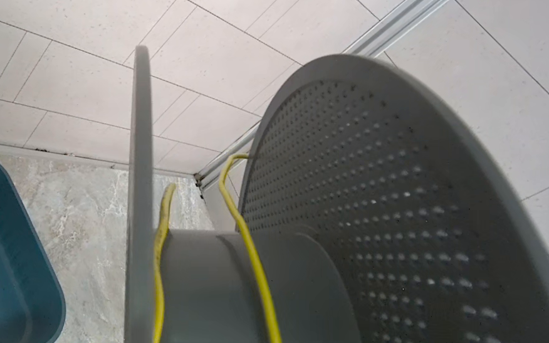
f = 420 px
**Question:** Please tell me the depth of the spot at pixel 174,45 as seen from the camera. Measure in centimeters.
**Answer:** 61.6 cm

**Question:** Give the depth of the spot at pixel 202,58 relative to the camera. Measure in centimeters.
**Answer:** 67.6 cm

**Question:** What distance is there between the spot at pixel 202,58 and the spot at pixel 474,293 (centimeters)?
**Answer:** 62.3 cm

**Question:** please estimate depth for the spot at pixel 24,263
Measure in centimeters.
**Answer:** 47.0 cm

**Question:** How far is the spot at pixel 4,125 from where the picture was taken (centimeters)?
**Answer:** 55.2 cm

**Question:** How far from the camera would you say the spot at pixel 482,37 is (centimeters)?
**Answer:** 79.6 cm

